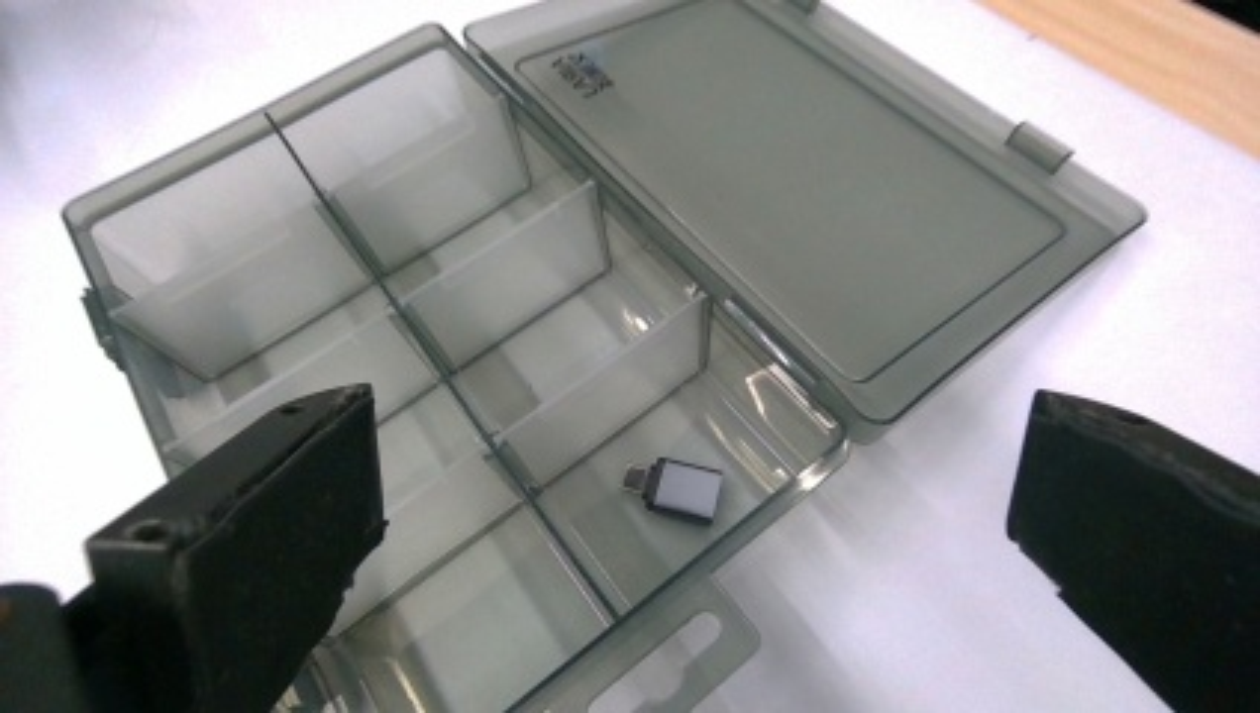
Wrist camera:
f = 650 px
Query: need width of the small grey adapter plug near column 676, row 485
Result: 1.4 cm
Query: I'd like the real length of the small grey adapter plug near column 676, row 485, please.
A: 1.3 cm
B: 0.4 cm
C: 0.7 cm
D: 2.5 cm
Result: D
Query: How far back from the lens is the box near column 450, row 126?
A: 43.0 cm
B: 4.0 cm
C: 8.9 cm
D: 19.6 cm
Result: D
